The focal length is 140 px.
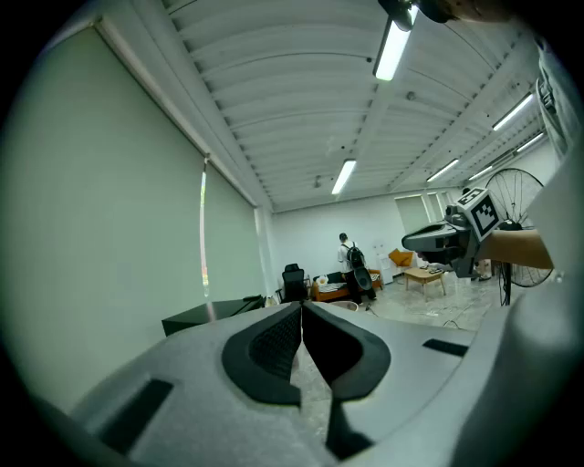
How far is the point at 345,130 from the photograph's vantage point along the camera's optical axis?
172.8cm

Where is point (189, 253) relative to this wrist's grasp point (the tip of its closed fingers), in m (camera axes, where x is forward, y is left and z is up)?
(0.862, 0.898, -0.114)

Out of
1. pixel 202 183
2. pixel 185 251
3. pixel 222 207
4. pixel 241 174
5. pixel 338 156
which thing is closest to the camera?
pixel 185 251

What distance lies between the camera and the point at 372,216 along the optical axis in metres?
3.864

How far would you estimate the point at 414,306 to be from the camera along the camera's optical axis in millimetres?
1743

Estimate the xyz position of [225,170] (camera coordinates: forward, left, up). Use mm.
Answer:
(1719, 994, 885)

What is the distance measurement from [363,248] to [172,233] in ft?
13.400

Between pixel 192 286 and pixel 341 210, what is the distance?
3.871 metres

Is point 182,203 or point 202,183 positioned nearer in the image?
point 182,203

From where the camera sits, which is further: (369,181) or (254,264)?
(369,181)

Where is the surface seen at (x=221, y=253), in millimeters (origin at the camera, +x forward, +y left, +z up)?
(1473, 871, -234)

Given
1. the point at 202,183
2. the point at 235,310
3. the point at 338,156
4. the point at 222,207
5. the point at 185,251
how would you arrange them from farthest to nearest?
the point at 338,156, the point at 222,207, the point at 202,183, the point at 185,251, the point at 235,310

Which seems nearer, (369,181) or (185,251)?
(185,251)

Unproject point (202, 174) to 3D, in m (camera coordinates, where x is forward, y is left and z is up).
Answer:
(1.269, 1.030, 0.637)

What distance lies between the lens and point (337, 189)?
2.922 meters

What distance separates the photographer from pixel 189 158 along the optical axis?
1.051m

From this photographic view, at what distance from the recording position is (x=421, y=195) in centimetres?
388.4

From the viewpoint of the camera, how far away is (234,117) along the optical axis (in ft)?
4.134

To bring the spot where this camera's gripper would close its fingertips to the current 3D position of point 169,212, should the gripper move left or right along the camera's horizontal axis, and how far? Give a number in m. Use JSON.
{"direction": "left", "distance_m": 0.957}

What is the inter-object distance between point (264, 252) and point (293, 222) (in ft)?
4.587

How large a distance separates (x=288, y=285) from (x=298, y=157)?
8.607ft

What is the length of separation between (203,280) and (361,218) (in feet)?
13.200

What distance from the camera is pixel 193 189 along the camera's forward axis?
1.125 meters

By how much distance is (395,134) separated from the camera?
179.7cm

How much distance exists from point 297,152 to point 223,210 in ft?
4.861

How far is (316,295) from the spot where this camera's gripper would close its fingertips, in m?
3.375

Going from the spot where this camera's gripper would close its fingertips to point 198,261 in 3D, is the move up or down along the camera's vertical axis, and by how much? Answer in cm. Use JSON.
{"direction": "down", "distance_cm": 20.0}
